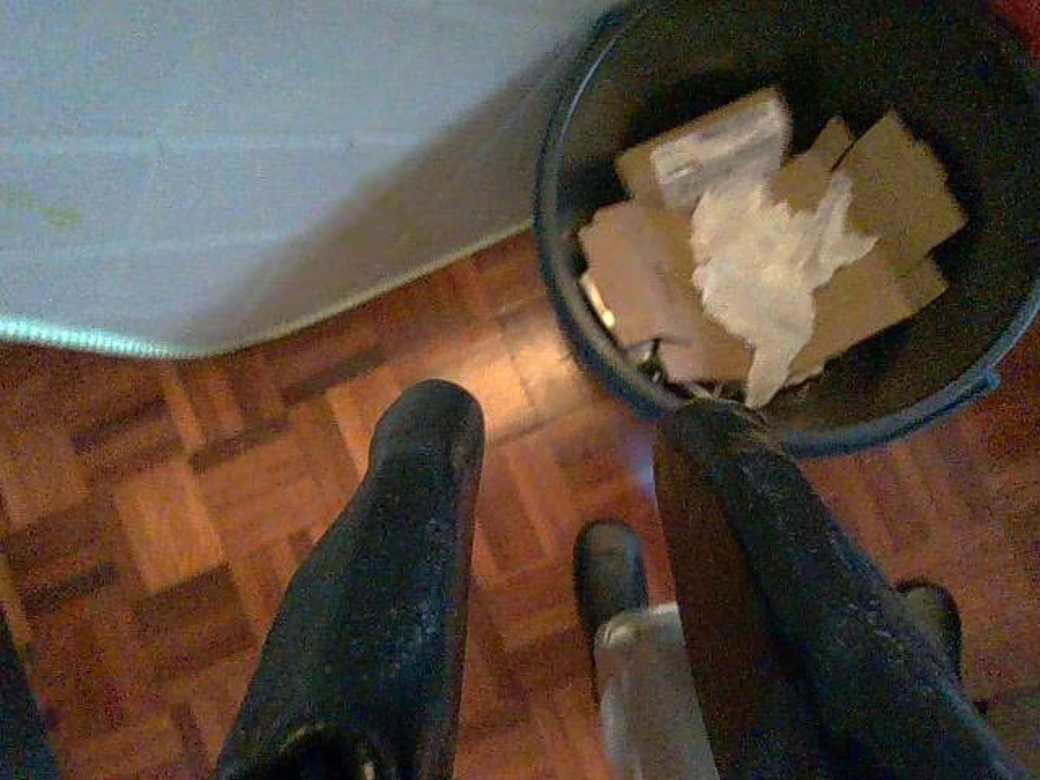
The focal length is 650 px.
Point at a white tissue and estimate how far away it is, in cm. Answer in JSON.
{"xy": [764, 255], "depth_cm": 47.6}
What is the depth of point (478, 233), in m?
0.628
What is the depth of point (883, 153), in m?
0.440
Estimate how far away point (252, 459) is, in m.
0.677
